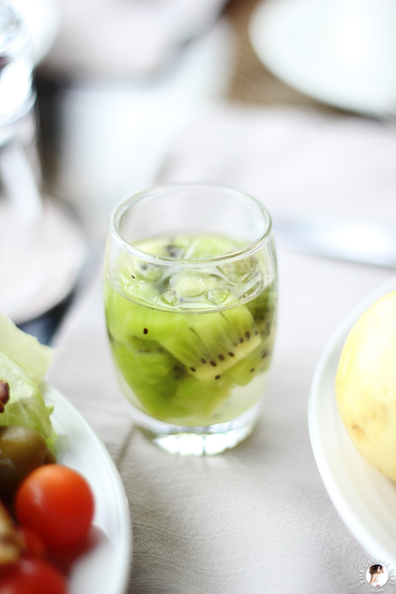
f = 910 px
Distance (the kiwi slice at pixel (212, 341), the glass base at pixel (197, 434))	42mm
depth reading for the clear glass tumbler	307mm
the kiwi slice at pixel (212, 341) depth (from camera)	308mm
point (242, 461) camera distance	327mm
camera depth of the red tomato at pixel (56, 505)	253mm
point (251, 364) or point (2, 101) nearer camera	point (251, 364)
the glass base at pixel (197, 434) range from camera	330mm
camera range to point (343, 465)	284mm
